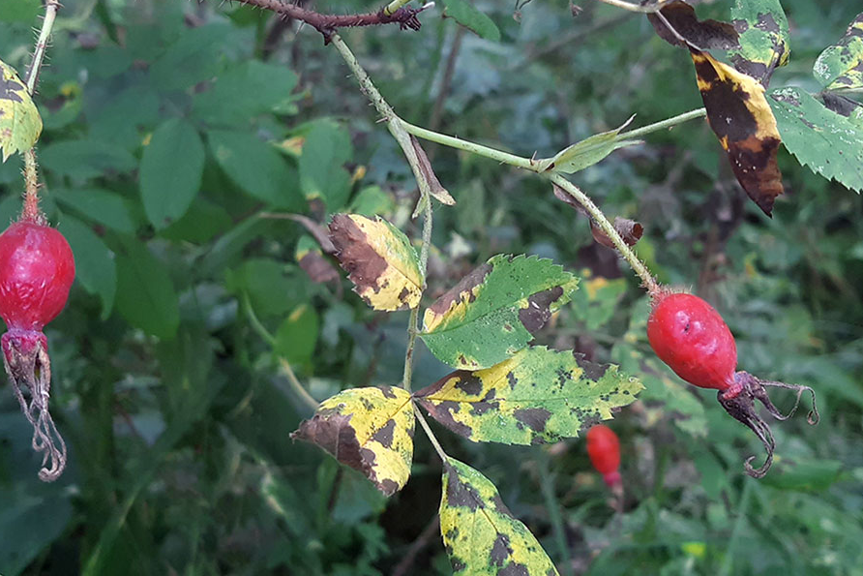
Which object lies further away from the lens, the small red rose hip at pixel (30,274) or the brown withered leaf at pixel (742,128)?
Farther: the small red rose hip
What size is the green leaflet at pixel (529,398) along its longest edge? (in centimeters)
3.4 cm, roughly.
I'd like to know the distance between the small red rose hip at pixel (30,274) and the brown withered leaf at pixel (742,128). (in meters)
Somewhere around 0.111 m.
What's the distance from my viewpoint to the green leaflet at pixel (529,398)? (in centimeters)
That's 17.6 cm.
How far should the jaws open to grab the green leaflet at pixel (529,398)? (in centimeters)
The green leaflet at pixel (529,398): about 1.5 cm.
